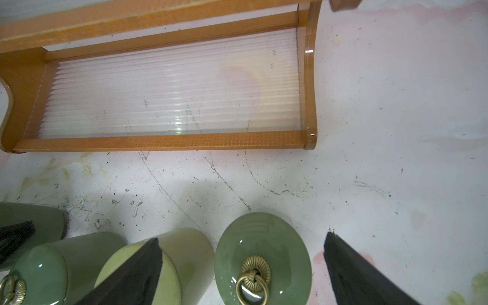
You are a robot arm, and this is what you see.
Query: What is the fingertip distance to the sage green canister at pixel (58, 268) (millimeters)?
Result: 197 mm
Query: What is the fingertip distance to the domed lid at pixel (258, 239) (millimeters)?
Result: 50 mm
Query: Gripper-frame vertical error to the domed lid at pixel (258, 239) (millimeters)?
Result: down by 37 mm
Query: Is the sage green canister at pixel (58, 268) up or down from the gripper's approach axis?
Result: down
